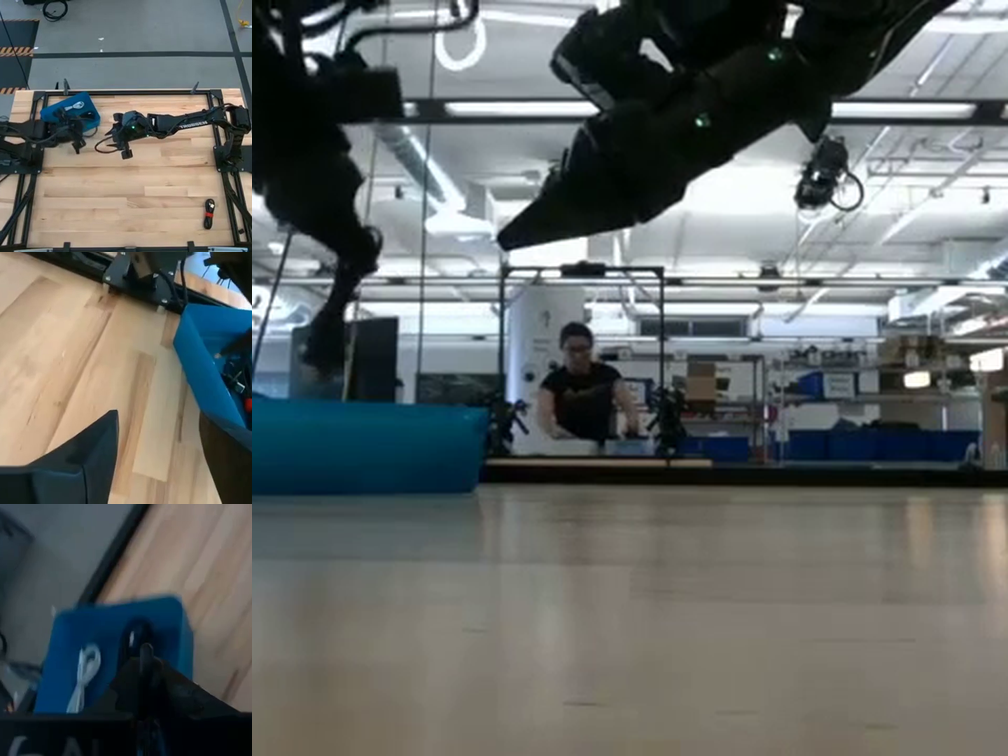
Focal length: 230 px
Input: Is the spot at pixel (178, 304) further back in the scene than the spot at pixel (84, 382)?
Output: yes
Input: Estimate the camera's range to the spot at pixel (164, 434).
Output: The z-distance from the camera to the spot at pixel (164, 434) is 0.280 m.
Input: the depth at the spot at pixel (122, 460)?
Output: The spot at pixel (122, 460) sits 0.251 m from the camera.
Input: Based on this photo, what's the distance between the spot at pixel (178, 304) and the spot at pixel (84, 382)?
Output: Measured point to point, the spot at pixel (178, 304) and the spot at pixel (84, 382) are 0.245 m apart.
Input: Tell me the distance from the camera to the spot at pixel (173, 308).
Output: The picture puts the spot at pixel (173, 308) at a depth of 0.425 m.
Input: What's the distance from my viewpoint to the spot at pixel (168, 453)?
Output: The depth at the spot at pixel (168, 453) is 0.268 m.
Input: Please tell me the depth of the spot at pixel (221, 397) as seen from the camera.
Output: The spot at pixel (221, 397) lies at roughly 0.272 m from the camera.
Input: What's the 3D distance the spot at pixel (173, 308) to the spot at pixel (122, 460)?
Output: distance from the spot at pixel (173, 308) to the spot at pixel (122, 460) is roughly 0.298 m
